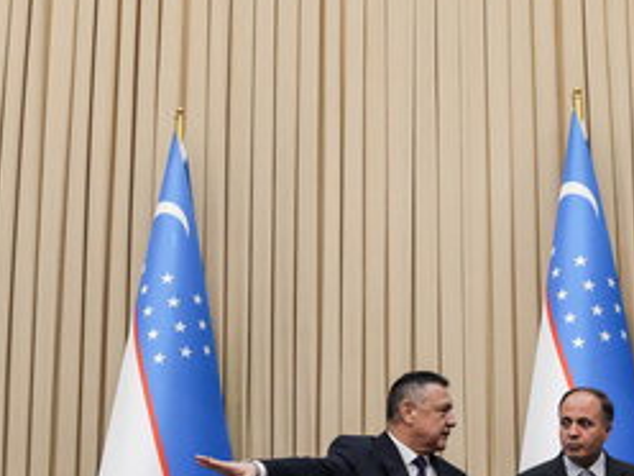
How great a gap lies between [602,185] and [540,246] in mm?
287

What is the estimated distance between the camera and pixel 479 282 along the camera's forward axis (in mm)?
4818

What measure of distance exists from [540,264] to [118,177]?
146 cm

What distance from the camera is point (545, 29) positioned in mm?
5018

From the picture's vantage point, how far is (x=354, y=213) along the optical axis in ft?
16.3

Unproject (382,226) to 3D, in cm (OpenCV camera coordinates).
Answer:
(22, -4, 495)

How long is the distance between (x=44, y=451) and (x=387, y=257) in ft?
4.18

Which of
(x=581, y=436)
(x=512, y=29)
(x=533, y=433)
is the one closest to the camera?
(x=581, y=436)

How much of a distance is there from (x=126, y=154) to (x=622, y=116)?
1.68 metres

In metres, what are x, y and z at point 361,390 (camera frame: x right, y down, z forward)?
(0.14, 0.49, 4.80)

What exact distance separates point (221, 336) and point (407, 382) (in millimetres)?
1258

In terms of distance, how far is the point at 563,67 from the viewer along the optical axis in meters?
4.98

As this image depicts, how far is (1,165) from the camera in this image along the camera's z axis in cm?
522

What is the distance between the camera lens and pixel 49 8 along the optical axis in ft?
17.6

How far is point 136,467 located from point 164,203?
87 cm

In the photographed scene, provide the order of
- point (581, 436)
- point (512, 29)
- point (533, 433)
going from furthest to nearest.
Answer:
point (512, 29) → point (533, 433) → point (581, 436)

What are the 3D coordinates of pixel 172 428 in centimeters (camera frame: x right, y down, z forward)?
(-42, 56, 445)

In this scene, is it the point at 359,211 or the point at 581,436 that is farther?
the point at 359,211

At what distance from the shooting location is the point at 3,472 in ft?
16.2

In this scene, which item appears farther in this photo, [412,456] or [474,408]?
[474,408]

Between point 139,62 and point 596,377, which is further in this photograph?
point 139,62

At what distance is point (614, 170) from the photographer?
15.8ft

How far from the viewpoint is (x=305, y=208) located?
16.4 feet
